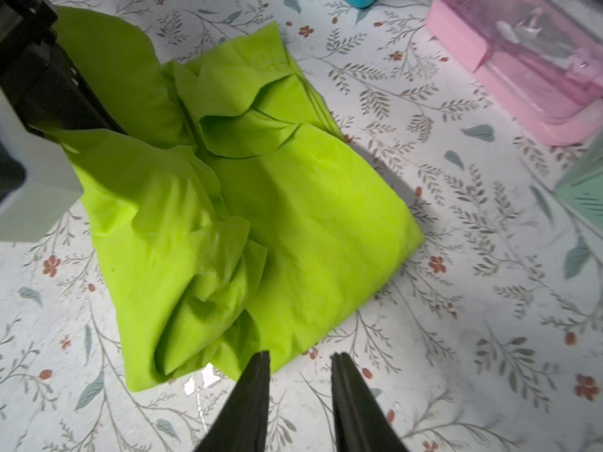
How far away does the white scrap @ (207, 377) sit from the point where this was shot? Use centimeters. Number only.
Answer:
21.4
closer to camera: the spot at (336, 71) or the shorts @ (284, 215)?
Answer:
shorts @ (284, 215)
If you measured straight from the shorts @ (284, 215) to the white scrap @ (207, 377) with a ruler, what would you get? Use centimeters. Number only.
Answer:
14.3
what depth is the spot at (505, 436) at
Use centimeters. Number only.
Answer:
19.0
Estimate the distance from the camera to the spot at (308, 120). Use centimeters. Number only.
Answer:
25.5
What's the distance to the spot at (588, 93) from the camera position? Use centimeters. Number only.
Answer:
24.4
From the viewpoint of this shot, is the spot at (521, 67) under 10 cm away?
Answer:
no
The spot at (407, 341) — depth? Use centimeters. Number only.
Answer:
21.0
